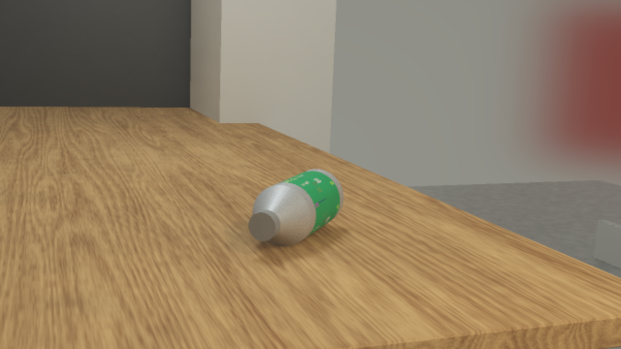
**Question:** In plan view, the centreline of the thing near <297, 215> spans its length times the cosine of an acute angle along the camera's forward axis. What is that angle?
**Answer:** about 20 degrees

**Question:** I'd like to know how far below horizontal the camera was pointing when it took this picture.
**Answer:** about 10 degrees

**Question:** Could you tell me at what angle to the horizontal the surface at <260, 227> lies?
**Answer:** about 90 degrees

